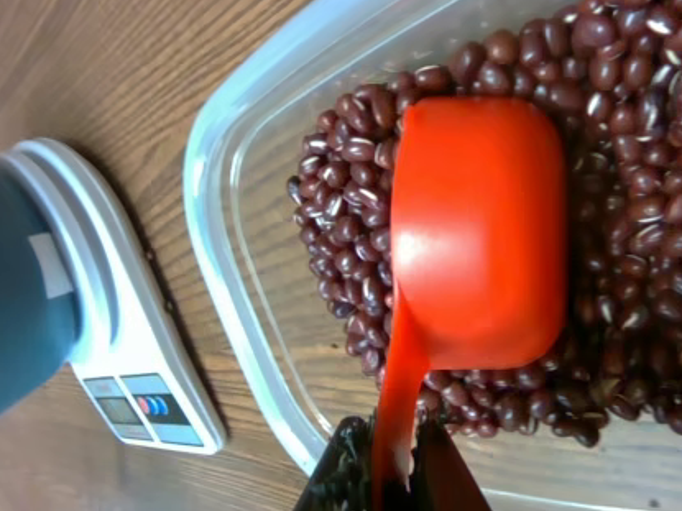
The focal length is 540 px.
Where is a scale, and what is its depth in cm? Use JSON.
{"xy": [130, 363], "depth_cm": 33.3}
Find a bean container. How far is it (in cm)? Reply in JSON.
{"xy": [661, 490], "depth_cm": 16.7}
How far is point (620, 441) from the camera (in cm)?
17.0
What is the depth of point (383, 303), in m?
0.144
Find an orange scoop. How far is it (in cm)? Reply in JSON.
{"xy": [477, 183], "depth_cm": 9.7}
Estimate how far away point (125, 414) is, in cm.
38.0
